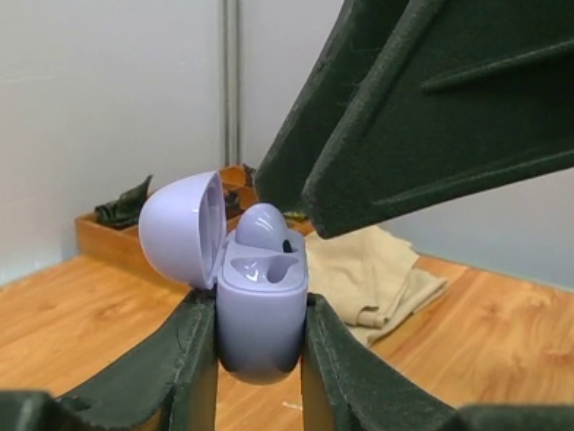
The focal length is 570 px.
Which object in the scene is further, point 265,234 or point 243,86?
point 243,86

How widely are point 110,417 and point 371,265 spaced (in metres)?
0.62

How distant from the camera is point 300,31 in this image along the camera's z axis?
915 millimetres

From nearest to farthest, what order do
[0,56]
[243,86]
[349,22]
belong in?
[349,22], [0,56], [243,86]

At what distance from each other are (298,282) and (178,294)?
57.3cm

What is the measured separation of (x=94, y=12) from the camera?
0.75m

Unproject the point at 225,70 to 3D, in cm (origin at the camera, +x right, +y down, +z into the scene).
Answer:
(-10.7, -25.0, 99.2)

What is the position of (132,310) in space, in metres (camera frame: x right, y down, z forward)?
(-0.175, 0.107, 0.635)

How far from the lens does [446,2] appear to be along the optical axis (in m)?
0.12

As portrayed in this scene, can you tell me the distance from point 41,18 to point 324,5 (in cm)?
41.3

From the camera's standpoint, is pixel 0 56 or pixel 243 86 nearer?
pixel 0 56

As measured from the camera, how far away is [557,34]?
0.406ft

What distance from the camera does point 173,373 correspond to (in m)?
0.09

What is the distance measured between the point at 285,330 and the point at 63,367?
47.9 cm

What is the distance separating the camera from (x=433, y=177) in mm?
121

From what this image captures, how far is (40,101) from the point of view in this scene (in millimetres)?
709

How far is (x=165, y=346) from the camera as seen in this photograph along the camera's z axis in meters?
0.10

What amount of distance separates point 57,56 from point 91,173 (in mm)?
165

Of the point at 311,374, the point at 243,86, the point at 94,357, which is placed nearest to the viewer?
the point at 311,374

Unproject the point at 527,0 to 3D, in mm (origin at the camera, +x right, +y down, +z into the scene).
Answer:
(50, -45, 121)

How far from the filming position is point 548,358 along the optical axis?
1.864ft

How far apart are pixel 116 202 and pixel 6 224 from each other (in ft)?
0.47
